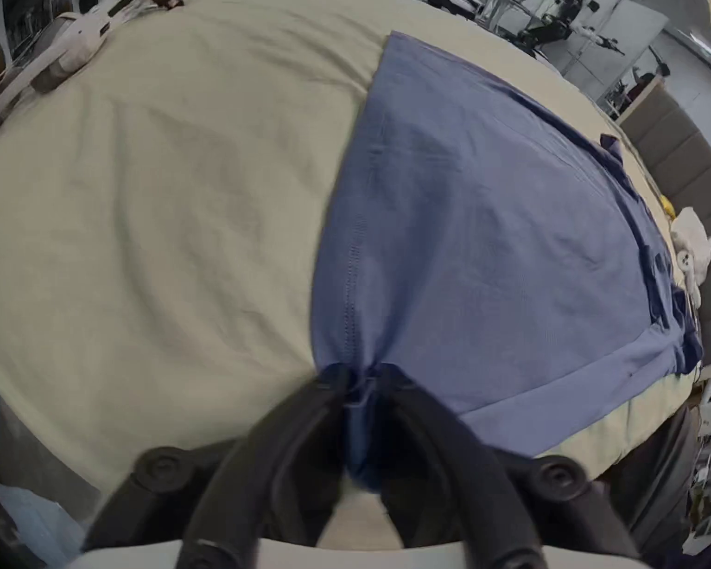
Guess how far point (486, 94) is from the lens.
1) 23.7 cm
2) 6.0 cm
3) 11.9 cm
1)

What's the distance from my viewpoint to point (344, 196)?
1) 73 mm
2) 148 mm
2)

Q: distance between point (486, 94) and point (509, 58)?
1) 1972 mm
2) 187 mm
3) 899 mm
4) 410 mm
4)

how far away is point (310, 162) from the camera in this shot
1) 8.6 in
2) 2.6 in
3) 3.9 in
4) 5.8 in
4)

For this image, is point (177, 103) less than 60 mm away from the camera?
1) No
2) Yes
1)

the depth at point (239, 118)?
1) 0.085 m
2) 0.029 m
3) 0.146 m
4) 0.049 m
3)

